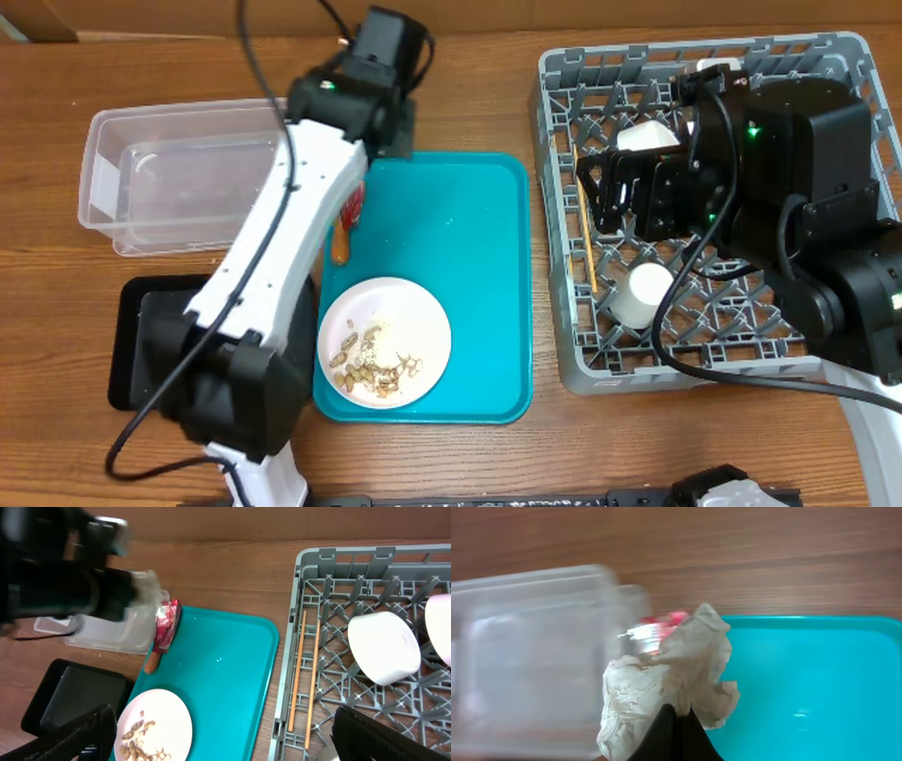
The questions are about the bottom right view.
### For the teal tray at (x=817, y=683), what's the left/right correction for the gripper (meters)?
0.164 m to the right, roughly.

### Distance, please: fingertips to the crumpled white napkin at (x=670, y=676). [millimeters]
The crumpled white napkin at (x=670, y=676) is 26 mm away.

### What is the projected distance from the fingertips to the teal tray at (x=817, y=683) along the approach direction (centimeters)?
14.3 cm in the pointing direction.

